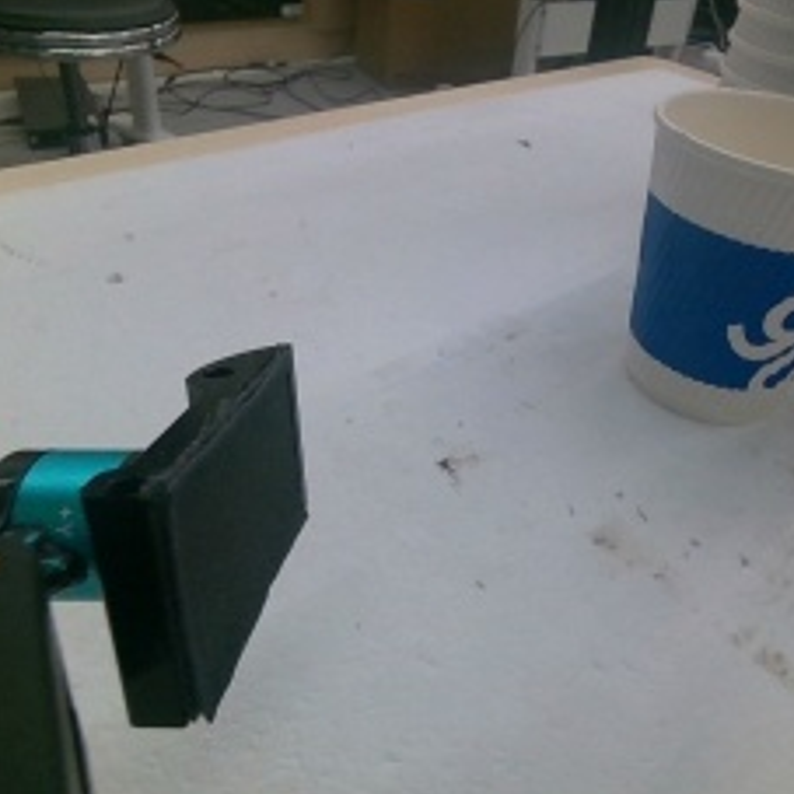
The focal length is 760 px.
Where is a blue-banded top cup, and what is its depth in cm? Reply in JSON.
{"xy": [781, 176], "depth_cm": 20.3}
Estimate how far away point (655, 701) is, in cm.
17.3
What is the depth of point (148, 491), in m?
0.07
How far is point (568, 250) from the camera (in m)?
0.35
